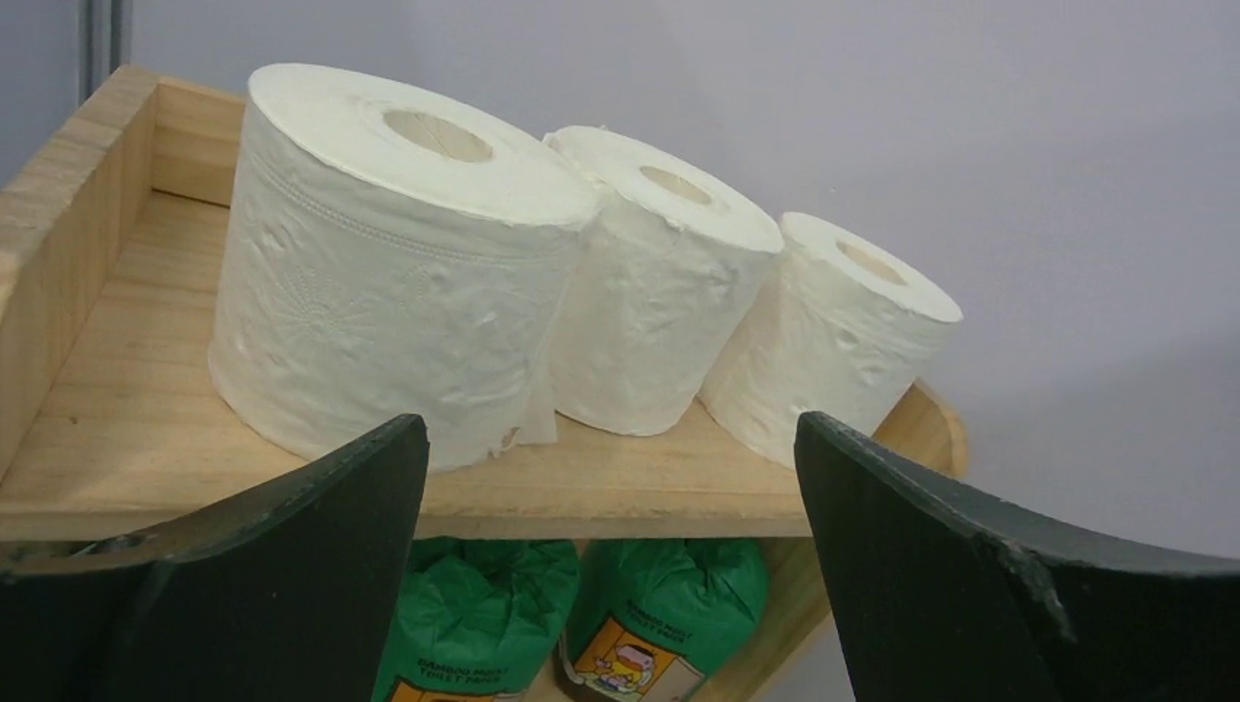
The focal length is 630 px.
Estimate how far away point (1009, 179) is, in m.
0.441
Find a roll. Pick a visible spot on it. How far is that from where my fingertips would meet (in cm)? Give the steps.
Where the fingertips would meet: pixel (612, 426), depth: about 14.9 cm
Roll: pixel (411, 218), depth: about 16.5 cm
Forward = object depth - fingertip depth = 16.5 - 14.9 = 1.6 cm
Right of the fingertips: about -5.3 cm
Down from the fingertips: about -5.2 cm
Straight-line distance = sqrt(forward^2 + right^2 + down^2) = sqrt(1.6^2 + (-5.3)^2 + (-5.2)^2) = 7.6 cm
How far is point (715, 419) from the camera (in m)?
0.332
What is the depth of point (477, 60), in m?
0.539
